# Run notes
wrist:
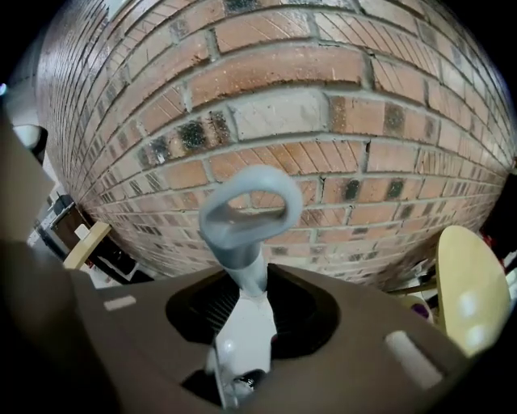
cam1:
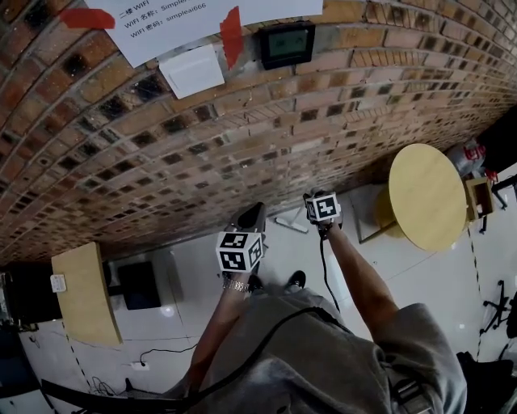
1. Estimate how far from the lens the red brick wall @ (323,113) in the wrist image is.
I'd say 12.0 cm.
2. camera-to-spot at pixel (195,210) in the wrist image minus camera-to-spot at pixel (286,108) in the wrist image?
Around 14.1 cm, I think.
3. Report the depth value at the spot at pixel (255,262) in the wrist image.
The spot at pixel (255,262) in the wrist image sits about 7.9 cm away.
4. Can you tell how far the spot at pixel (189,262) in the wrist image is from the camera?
That's 49.9 cm.
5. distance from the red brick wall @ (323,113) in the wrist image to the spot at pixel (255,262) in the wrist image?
Estimated: 18.0 cm.
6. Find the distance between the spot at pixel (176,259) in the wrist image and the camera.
The spot at pixel (176,259) in the wrist image sits about 53.0 cm away.
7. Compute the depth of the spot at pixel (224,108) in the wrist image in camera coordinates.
Around 13.4 cm.
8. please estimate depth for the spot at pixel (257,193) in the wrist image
Somewhere near 21.2 cm.
